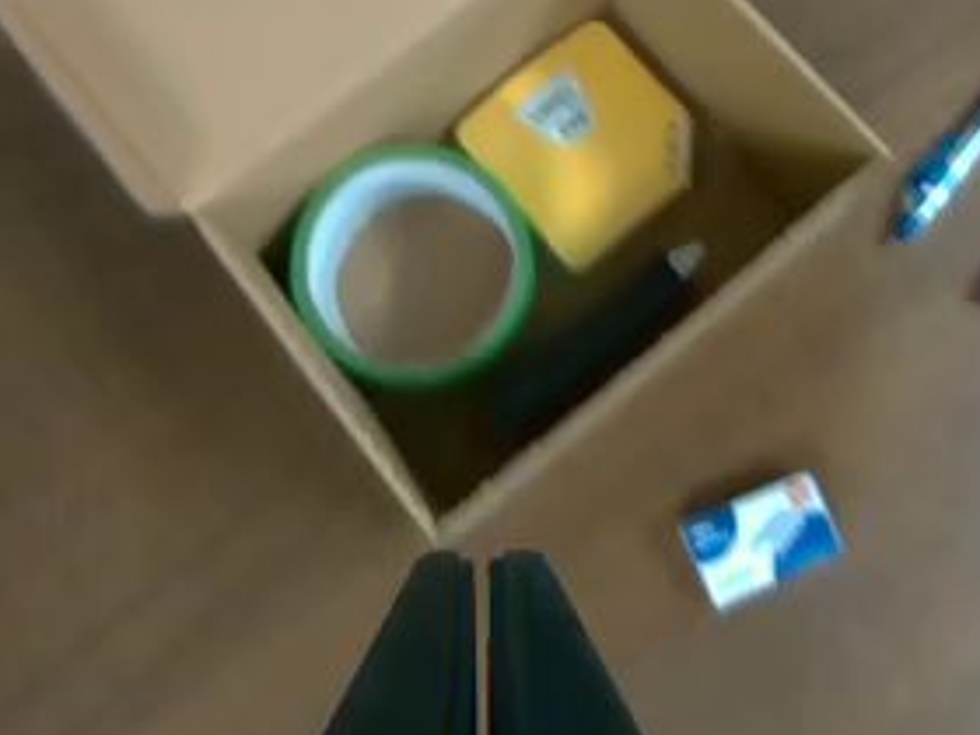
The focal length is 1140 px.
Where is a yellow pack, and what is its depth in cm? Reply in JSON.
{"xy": [575, 134], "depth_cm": 46.3}
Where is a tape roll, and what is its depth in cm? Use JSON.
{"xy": [404, 173], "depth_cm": 43.7}
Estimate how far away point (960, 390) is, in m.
0.442
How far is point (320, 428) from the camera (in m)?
0.457
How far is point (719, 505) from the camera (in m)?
0.437
